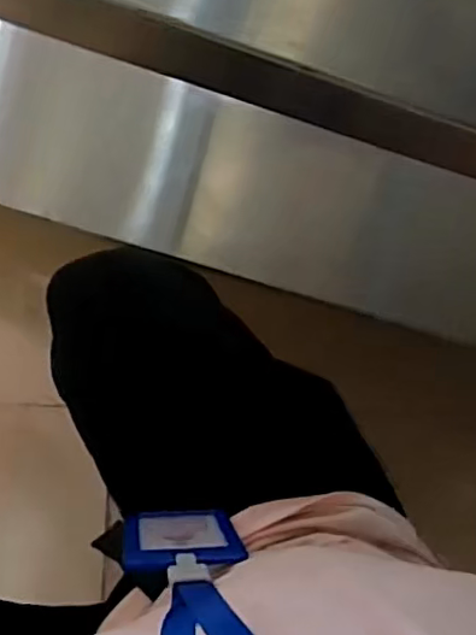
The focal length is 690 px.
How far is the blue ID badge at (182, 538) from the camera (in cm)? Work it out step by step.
Opposite edges: (121, 553), (244, 546)
True span: about 7.4 cm
Span in the image = sqrt((244 - 121)^2 + (553 - 546)^2) = 123 px
Depth = focal length * true span / span in the image = 690 * 7.4 / 123 = 41.5 cm
